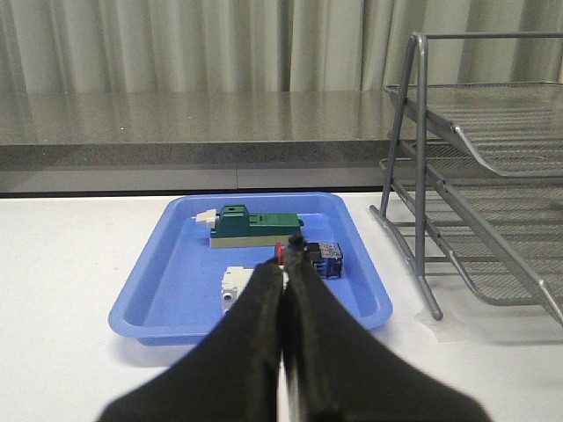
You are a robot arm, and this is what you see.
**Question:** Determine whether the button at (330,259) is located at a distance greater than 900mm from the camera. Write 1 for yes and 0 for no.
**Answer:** 0

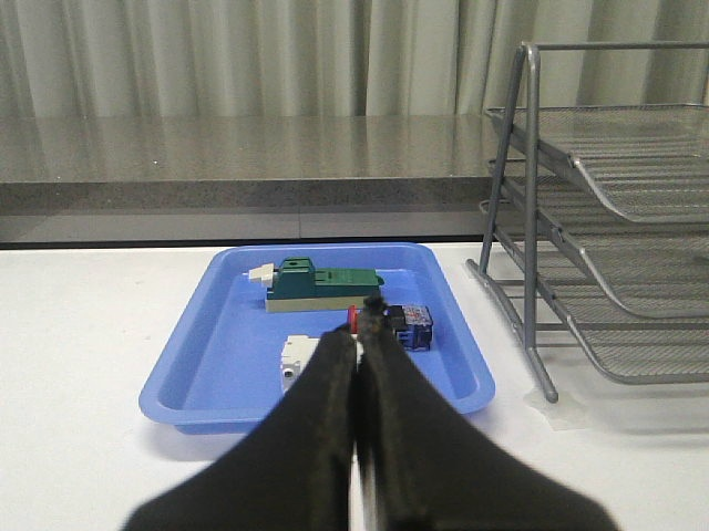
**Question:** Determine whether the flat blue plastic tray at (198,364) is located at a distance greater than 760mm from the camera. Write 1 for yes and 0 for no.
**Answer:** 0

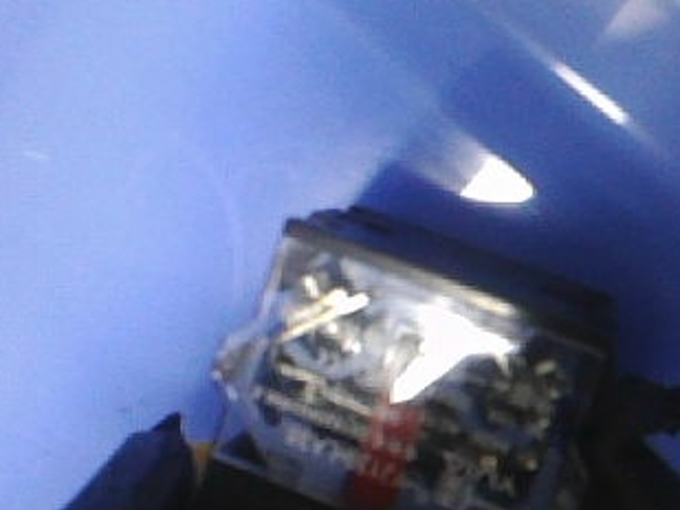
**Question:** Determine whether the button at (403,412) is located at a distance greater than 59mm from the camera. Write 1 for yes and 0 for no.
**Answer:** 1

